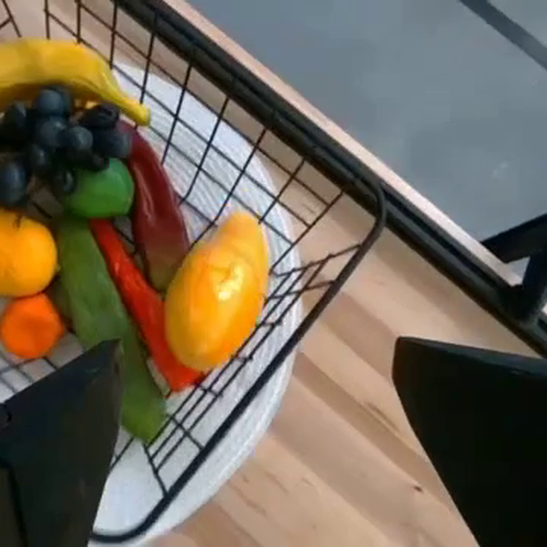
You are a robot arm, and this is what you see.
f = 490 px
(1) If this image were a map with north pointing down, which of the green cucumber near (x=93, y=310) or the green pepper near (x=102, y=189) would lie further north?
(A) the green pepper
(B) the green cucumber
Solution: (B) the green cucumber
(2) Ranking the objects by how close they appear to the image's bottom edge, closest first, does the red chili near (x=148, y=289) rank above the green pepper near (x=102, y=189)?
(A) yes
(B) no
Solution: (A) yes
